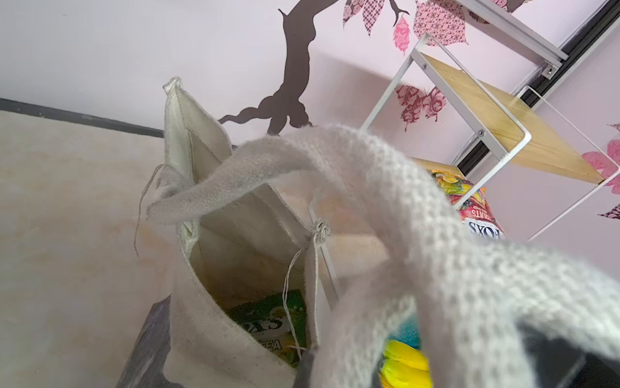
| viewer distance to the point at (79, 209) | 45.2 centimetres |
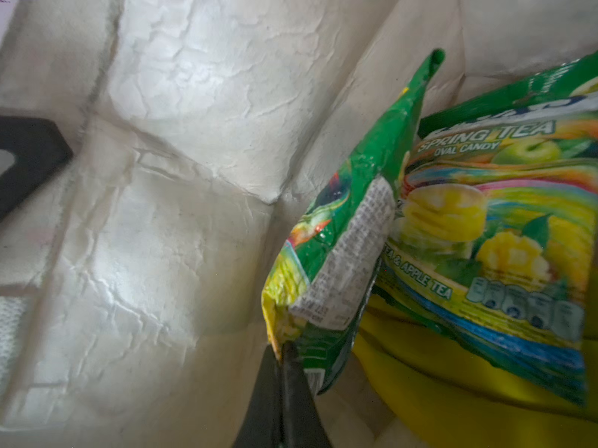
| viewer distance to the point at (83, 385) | 10.2 centimetres |
